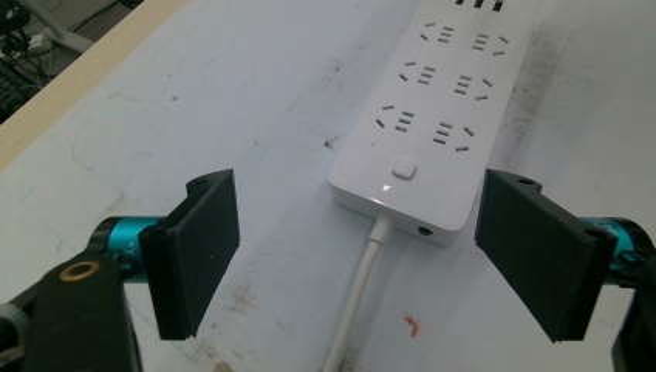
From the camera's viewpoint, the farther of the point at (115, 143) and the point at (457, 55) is the point at (115, 143).
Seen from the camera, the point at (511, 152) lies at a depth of 9 inches.
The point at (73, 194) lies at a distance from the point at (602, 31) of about 17 inches.
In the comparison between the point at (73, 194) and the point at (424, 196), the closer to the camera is the point at (424, 196).
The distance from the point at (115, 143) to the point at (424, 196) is 10 inches.
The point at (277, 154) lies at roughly 10 inches from the camera.
